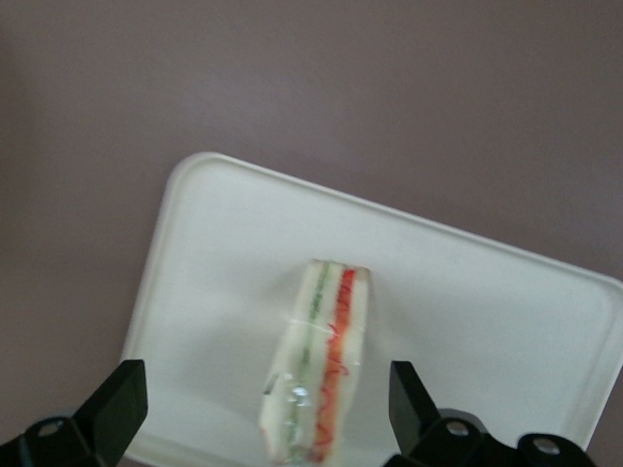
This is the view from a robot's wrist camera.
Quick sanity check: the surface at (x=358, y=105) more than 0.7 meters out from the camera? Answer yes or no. no
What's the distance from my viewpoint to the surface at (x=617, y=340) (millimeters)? 326 millimeters
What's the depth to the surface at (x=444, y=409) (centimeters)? 32.8 centimeters
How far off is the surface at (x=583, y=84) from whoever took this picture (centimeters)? 30.8 centimeters
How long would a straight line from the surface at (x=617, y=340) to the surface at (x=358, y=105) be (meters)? 0.271 meters
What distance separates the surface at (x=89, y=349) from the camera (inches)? 13.6 inches
